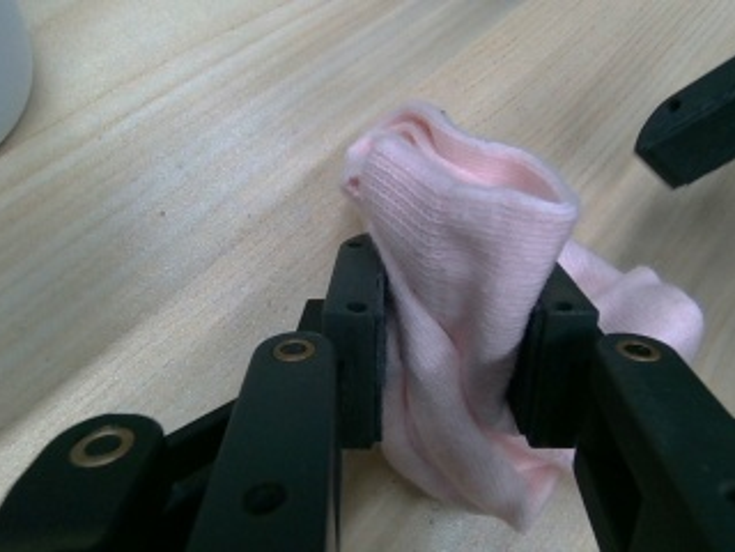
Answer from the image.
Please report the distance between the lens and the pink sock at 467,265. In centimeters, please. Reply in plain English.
From the viewpoint of this photo, the pink sock at 467,265 is 8.0cm away.
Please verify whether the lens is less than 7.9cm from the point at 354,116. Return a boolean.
false
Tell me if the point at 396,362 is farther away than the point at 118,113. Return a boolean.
false
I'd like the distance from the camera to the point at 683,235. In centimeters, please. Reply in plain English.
The depth of the point at 683,235 is 14.1cm.
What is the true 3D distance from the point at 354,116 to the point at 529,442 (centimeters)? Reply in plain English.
The 3D distance between the point at 354,116 and the point at 529,442 comes to 8.8cm.
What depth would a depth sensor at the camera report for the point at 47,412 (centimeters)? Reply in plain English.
The scene depth at the point at 47,412 is 9.4cm.
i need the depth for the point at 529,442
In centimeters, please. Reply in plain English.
The image puts the point at 529,442 at a depth of 8.2cm.
